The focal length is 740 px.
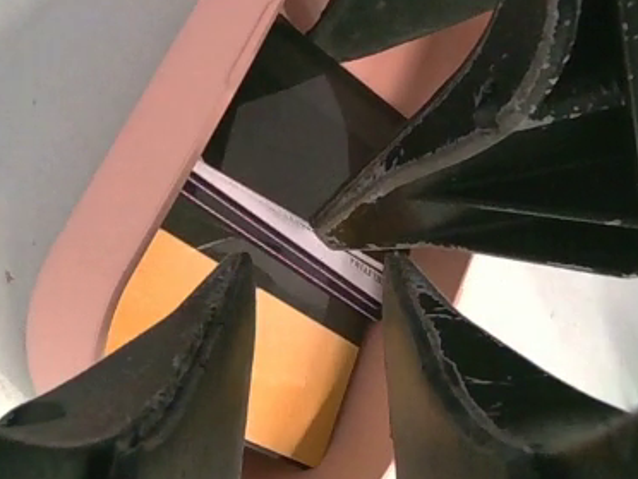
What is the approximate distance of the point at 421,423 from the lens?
0.284 feet

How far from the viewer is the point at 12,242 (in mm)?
170

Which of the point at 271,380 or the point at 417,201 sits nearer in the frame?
the point at 417,201

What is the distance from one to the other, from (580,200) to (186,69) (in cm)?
9.3

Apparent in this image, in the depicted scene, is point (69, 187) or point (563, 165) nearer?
point (563, 165)

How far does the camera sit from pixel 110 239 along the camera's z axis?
152 millimetres

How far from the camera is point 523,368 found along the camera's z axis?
8.9 cm

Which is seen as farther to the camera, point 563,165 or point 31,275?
point 31,275

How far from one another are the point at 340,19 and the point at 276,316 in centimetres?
8.4

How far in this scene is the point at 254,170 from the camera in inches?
7.66

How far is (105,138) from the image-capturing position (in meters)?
0.182

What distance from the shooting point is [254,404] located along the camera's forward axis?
0.193 metres

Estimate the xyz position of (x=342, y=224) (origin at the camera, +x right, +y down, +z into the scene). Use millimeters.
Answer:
(5, -4, 175)

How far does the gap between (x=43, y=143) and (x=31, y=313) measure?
0.039 meters

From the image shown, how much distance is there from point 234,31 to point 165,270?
5.7cm

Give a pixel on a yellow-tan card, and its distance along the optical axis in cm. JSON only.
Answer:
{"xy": [302, 369], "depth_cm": 20.3}

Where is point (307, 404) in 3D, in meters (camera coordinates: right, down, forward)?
(-0.003, 0.045, 0.205)

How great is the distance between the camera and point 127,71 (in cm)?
18.4

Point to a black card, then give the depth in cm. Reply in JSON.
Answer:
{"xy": [299, 124], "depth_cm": 20.7}
